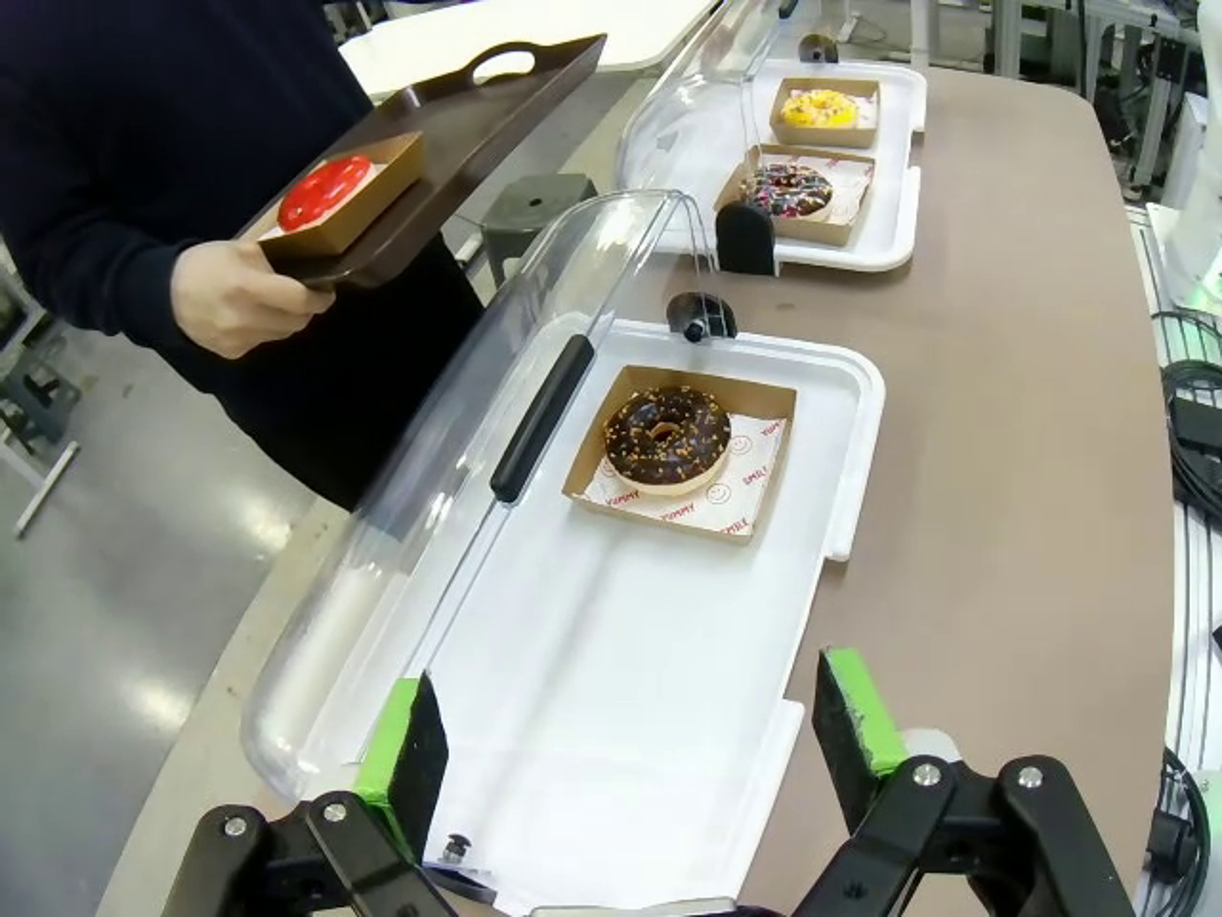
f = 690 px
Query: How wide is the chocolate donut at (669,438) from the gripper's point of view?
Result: approximately 3.5 in
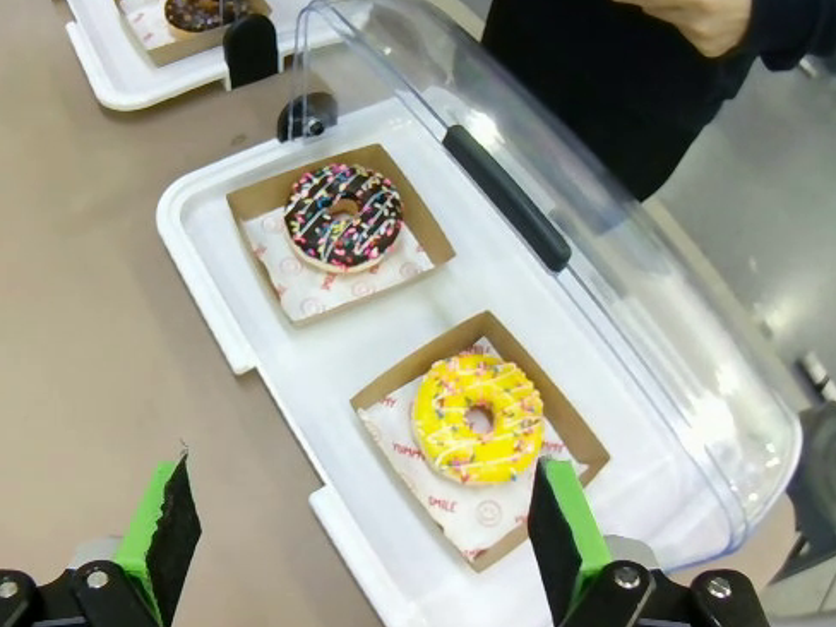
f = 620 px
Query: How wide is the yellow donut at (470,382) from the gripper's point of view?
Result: approximately 3.5 in
